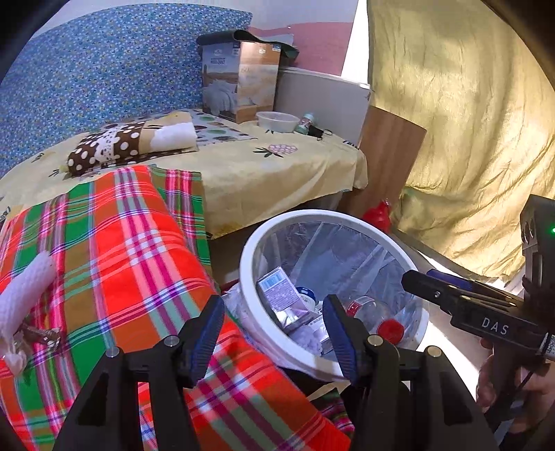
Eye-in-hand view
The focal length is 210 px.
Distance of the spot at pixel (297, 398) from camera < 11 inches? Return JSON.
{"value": true}
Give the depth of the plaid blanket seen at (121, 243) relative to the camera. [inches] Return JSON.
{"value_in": 7.7}
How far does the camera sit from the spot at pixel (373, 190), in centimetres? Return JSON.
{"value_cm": 96.3}
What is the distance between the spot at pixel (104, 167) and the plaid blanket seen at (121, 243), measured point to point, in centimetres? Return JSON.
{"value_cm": 53.6}
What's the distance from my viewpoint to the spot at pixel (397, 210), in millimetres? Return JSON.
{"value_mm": 922}
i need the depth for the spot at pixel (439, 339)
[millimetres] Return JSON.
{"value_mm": 697}
